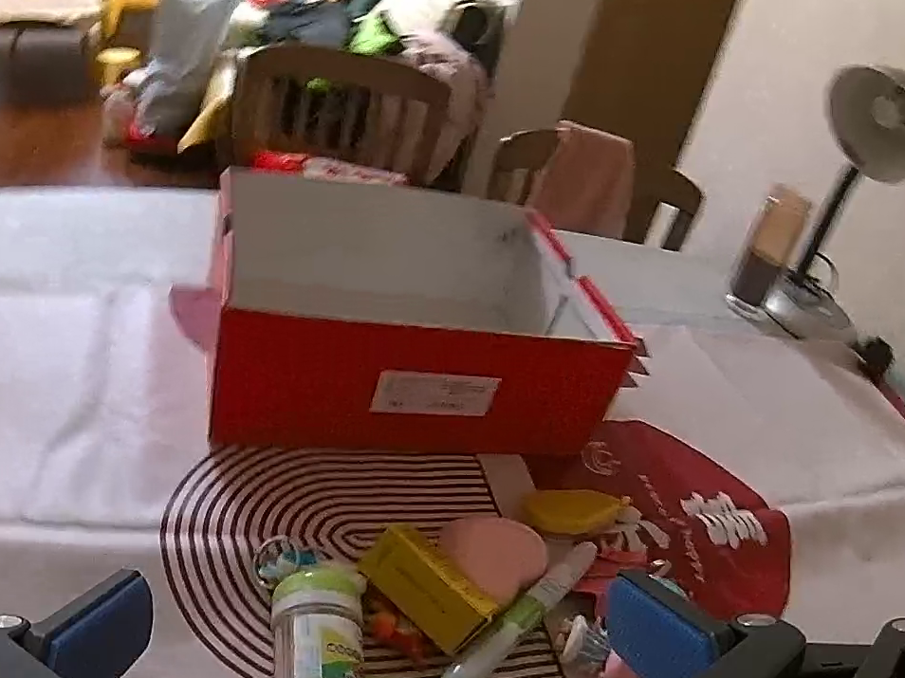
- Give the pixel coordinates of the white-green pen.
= (522, 614)
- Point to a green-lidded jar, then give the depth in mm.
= (320, 652), 307 mm
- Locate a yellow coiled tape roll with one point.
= not in this picture
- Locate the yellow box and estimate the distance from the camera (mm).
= (427, 588), 361 mm
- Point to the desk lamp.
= (863, 155)
